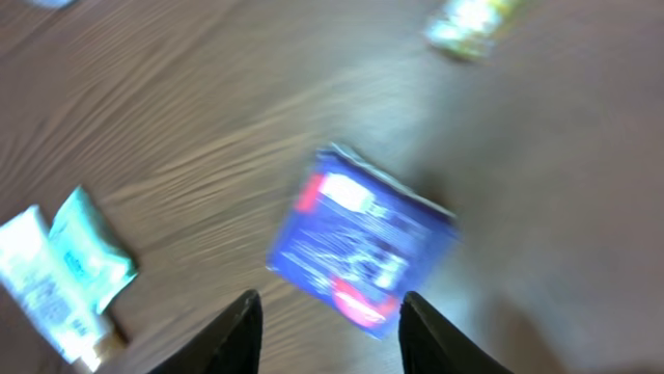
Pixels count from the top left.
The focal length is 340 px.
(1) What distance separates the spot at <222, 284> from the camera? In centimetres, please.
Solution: about 38.0 centimetres
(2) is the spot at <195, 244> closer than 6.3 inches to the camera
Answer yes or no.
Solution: no
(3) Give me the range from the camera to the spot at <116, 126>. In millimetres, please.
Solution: about 383 millimetres
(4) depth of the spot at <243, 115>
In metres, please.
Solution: about 0.346 metres
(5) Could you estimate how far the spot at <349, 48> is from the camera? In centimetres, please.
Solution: about 31.2 centimetres
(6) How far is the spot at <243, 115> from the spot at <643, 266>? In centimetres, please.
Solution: about 38.7 centimetres
